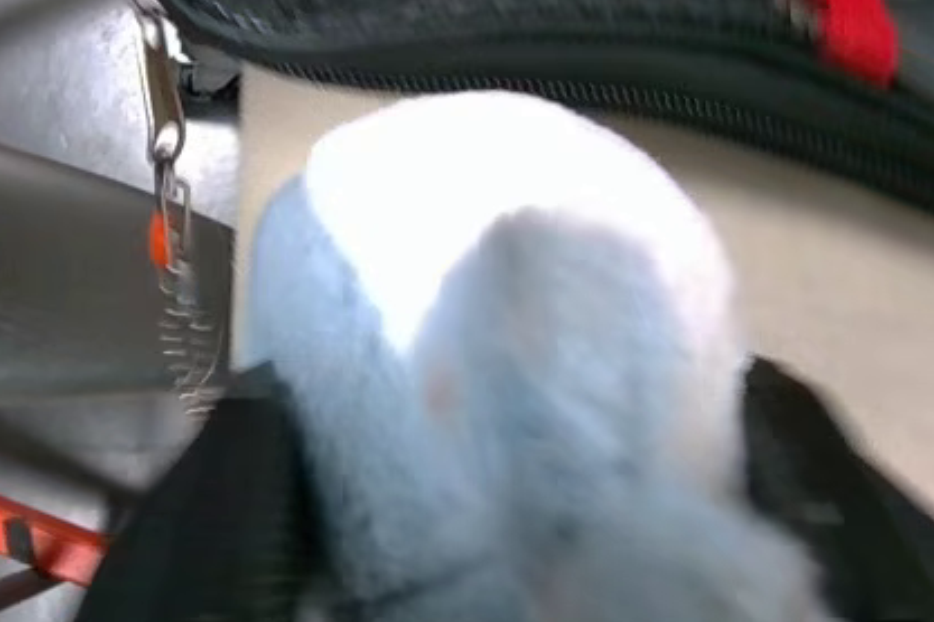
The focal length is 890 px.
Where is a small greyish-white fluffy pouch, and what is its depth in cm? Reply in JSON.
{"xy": [505, 408], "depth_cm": 6.9}
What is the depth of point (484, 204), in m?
0.081
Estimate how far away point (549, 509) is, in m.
0.067
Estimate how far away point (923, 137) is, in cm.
14.8
